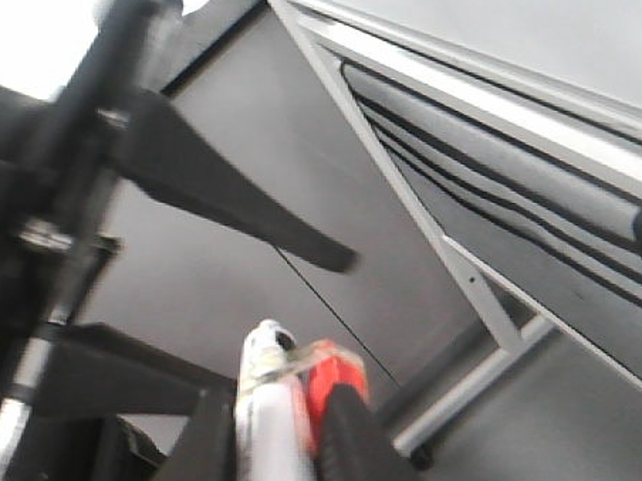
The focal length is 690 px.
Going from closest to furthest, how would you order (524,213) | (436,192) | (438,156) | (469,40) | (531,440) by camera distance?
(469,40) < (524,213) < (438,156) < (436,192) < (531,440)

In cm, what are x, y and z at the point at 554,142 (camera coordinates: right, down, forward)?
(14.7, -6.2, 45.2)

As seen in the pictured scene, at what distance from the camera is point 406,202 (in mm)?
937

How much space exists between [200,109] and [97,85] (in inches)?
25.38

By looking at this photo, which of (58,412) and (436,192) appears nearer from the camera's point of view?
(58,412)

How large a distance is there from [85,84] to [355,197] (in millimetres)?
786

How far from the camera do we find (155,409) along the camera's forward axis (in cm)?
18.6

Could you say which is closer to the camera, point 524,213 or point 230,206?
point 230,206

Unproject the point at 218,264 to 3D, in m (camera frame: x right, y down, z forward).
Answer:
(-0.139, 0.032, 0.928)

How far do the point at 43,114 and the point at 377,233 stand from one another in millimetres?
841

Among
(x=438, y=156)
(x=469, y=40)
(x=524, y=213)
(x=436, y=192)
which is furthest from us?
(x=436, y=192)

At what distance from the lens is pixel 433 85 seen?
1.818 ft

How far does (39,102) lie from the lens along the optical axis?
188mm

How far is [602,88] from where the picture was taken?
368 mm

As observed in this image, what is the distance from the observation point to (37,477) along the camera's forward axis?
34.3 cm

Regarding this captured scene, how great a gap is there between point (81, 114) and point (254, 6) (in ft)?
2.06

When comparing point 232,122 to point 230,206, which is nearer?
point 230,206

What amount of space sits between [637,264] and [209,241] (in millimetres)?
552

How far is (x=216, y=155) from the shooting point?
0.19 meters

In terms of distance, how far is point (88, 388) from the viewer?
0.18 metres

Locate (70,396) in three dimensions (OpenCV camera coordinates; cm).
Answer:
(-6.7, 4.2, 18.4)

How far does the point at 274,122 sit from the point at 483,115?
1.286ft

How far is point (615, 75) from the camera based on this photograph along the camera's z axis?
35.0 centimetres
